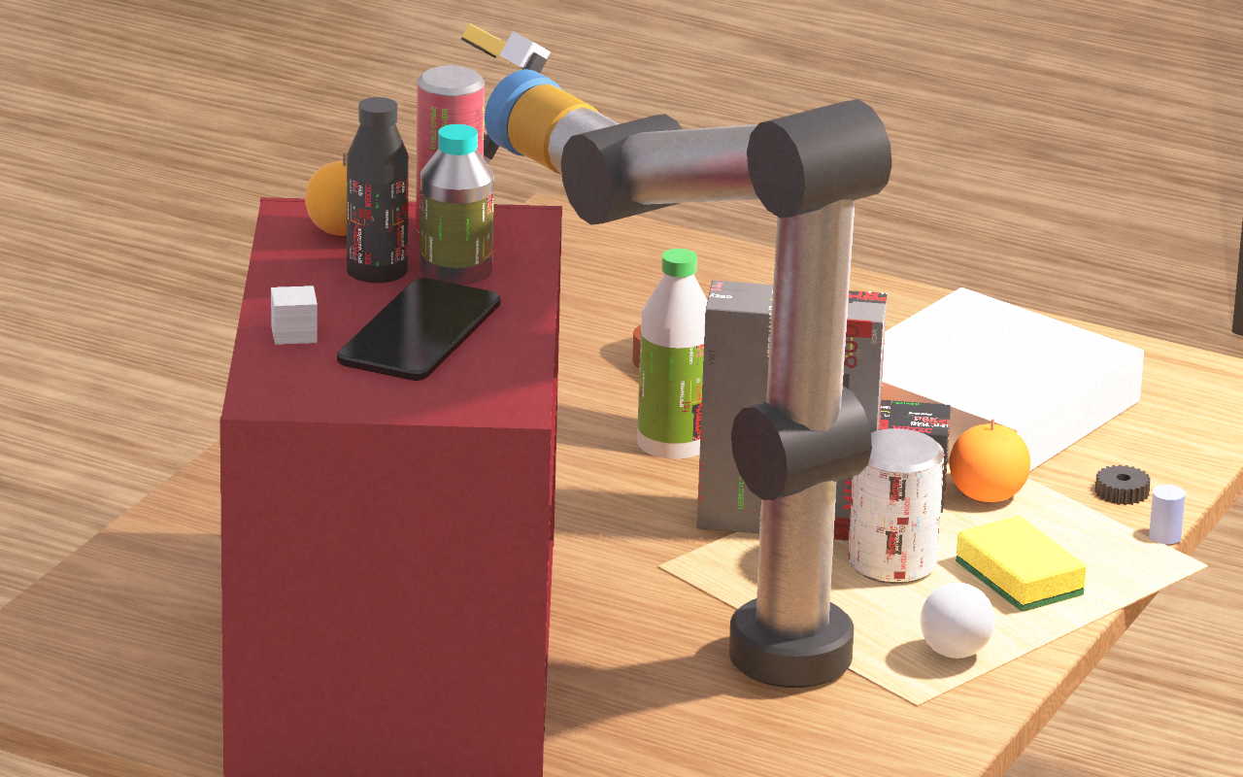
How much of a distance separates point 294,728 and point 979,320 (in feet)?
3.027

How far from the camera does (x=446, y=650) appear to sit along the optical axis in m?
3.675

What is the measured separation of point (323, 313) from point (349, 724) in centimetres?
31.7

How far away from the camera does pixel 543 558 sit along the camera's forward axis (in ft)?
11.939

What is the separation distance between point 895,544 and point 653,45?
284.5cm

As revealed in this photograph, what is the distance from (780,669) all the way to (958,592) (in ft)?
0.522

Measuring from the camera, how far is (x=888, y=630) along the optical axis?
396.1 centimetres

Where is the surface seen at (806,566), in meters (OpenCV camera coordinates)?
(0.146, 0.140, 3.846)

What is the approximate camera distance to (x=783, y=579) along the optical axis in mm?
3853

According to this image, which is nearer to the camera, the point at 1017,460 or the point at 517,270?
the point at 517,270

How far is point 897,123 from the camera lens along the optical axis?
6566mm

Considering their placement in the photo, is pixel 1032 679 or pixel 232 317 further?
pixel 232 317

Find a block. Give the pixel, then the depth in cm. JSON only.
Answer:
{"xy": [293, 315], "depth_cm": 369.5}

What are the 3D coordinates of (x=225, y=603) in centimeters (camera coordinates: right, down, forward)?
(-29.6, 16.1, 365.9)

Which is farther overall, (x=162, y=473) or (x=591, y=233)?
(x=162, y=473)

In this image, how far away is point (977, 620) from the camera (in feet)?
12.768

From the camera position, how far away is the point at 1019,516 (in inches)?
160.71

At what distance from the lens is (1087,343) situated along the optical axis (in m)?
4.327
